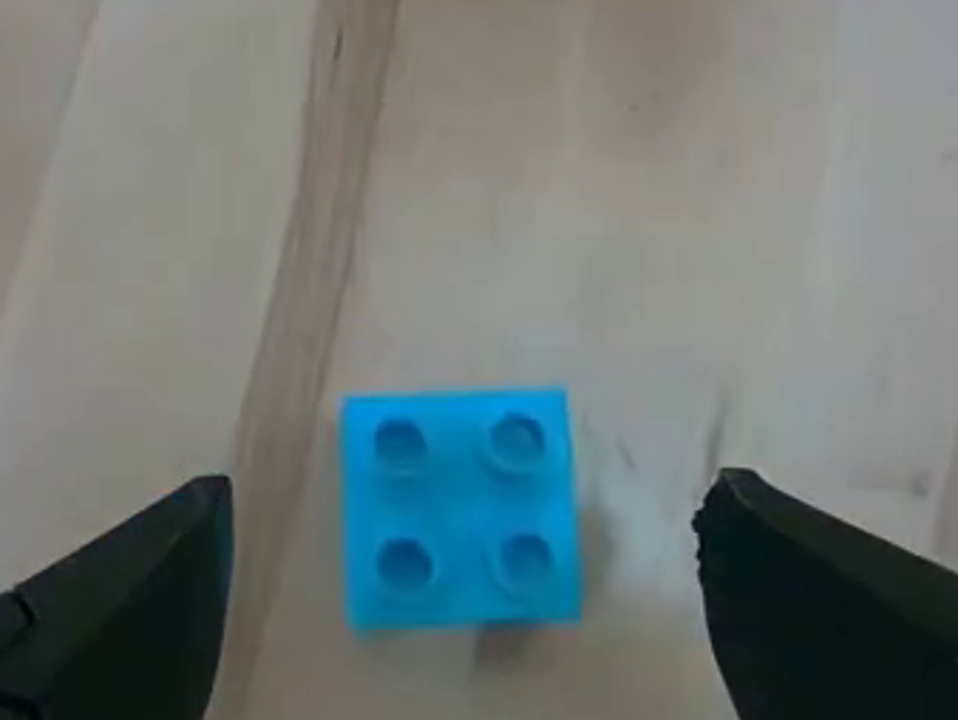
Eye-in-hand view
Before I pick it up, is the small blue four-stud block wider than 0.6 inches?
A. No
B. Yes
B
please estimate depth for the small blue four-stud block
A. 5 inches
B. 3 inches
A
